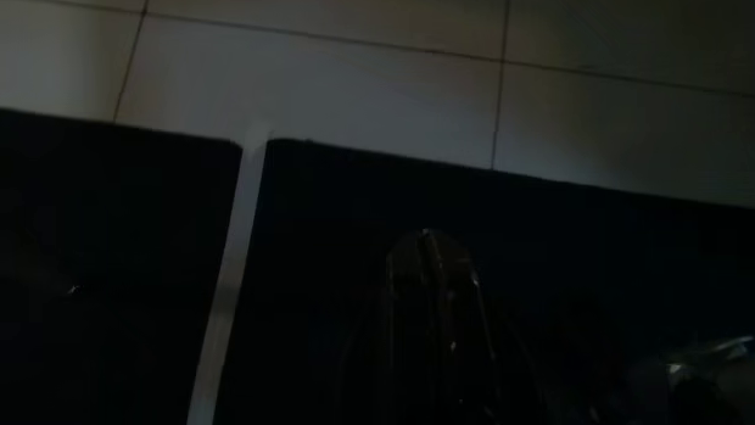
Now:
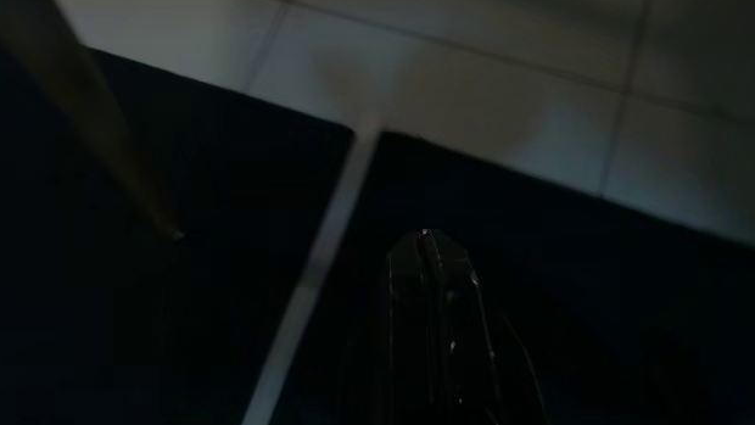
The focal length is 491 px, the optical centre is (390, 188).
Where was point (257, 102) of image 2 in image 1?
[131, 130]
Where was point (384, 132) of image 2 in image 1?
[270, 140]
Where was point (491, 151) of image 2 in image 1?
[382, 142]
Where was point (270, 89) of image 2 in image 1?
[143, 113]
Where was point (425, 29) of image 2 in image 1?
[297, 25]
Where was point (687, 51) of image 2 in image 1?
[553, 14]
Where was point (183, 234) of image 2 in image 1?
[75, 286]
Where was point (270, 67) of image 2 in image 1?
[139, 89]
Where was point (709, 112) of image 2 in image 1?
[580, 70]
